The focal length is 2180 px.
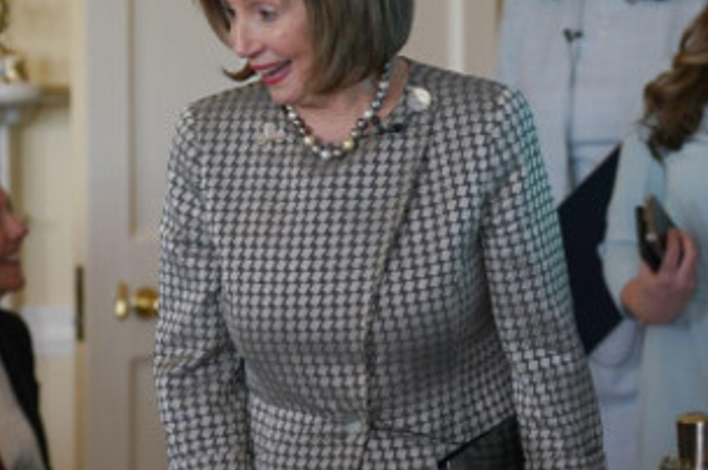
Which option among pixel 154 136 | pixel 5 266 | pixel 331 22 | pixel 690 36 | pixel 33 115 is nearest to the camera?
pixel 331 22

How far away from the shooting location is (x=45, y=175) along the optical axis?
607cm

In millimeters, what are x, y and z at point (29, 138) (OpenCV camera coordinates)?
(-906, -270, 6070)

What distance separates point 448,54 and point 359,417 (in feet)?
8.20

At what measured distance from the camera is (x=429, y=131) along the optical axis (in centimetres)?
225

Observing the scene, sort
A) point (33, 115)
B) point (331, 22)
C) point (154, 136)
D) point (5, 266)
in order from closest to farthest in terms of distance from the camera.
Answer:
point (331, 22), point (5, 266), point (154, 136), point (33, 115)

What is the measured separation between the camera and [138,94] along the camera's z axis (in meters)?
4.57

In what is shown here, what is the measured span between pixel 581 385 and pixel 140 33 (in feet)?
7.96

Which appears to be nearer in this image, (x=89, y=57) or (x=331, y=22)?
(x=331, y=22)

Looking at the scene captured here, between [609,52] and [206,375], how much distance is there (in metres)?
1.82

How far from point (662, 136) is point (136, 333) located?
173 centimetres

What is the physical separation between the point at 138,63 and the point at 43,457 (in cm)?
103

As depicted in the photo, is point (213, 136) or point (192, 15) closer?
point (213, 136)

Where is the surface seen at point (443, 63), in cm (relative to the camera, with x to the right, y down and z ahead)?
(19, -37, 470)

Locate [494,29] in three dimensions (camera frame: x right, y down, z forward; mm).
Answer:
(303, -443, 4710)

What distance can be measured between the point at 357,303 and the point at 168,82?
242 cm

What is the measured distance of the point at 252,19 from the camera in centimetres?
224

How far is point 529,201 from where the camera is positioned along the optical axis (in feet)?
7.41

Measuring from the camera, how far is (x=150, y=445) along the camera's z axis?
15.3 ft

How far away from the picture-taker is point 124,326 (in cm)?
452

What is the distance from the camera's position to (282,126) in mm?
2294

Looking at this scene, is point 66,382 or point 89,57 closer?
point 89,57

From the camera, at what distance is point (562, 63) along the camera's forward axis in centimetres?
401
